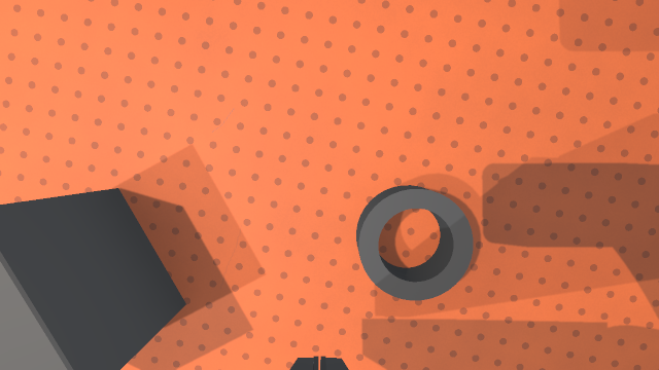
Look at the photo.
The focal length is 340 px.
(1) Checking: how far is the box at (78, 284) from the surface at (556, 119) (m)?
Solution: 0.207 m
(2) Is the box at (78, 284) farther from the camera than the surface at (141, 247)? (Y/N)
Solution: N
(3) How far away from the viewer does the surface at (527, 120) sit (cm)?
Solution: 16.0 cm
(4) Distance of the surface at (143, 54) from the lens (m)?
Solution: 0.160 m
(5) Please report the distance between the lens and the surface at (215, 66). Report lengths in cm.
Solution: 16.0 cm
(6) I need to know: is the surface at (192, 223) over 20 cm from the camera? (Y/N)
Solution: N
